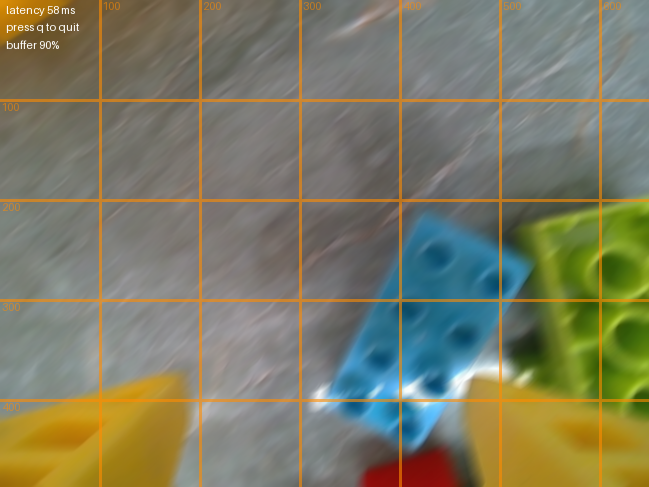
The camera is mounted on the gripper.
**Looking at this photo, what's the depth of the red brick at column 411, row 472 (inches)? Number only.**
5.3

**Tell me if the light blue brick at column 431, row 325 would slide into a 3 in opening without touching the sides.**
yes

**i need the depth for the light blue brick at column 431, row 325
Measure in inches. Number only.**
4.2

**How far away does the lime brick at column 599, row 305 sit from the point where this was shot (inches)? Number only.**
4.1

